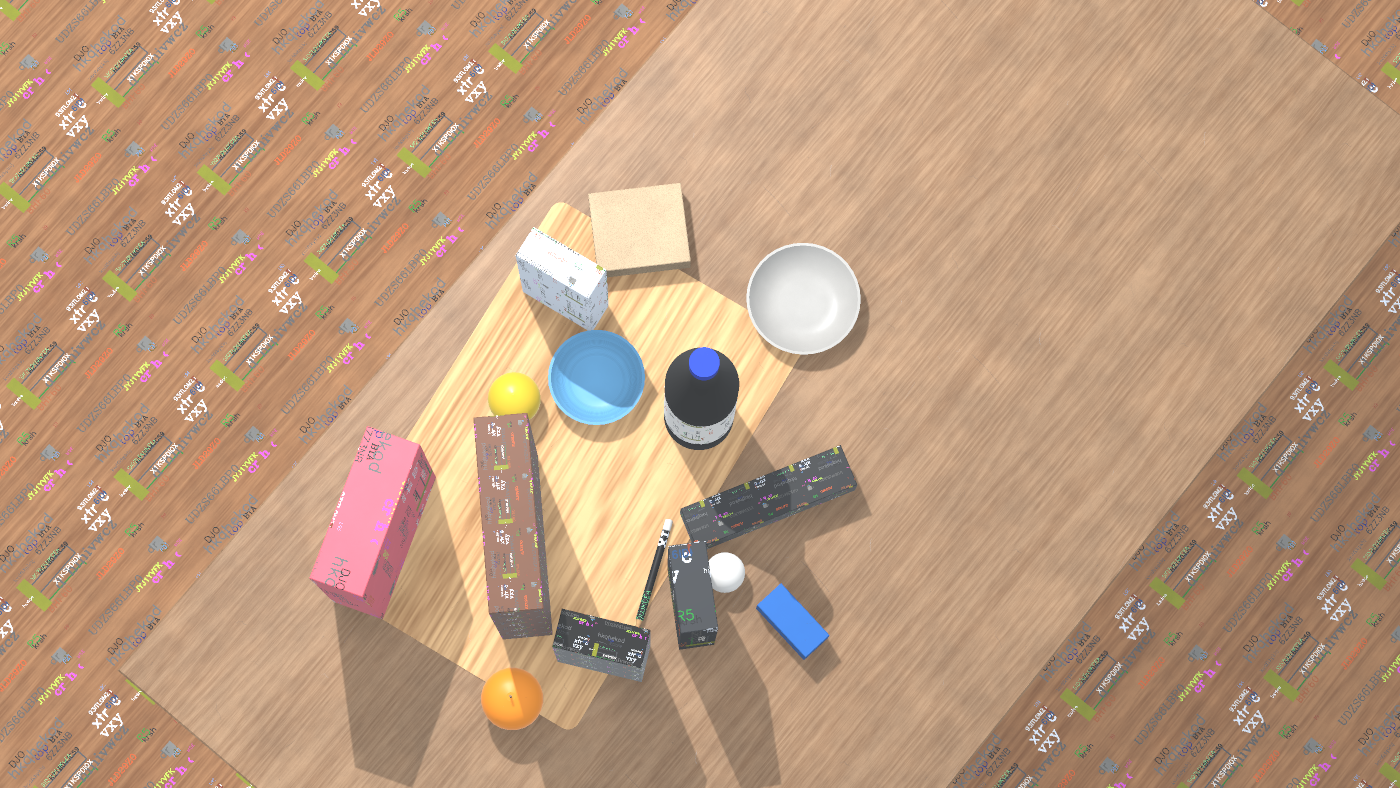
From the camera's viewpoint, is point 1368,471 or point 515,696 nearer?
point 515,696

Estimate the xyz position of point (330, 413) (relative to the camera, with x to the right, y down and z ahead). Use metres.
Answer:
(-0.498, 0.026, 3.755)

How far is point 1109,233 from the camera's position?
120.70 inches

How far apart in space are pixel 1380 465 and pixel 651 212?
4.125 ft

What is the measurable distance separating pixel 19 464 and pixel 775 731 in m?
1.28

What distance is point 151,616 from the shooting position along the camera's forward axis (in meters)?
3.70

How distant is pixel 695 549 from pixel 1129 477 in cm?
51.7

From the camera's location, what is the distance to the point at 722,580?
2.95m

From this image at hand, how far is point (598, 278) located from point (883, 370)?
0.36m

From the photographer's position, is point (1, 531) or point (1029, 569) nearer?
point (1029, 569)

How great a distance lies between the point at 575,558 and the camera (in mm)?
2989

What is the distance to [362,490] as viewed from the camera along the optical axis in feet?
9.12

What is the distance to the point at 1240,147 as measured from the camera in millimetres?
3086

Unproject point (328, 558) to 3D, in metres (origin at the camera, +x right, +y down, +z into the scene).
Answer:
(-0.369, 0.163, 2.766)

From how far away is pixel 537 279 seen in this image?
2925 mm

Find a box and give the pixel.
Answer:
(602, 645)

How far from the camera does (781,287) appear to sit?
3043 mm
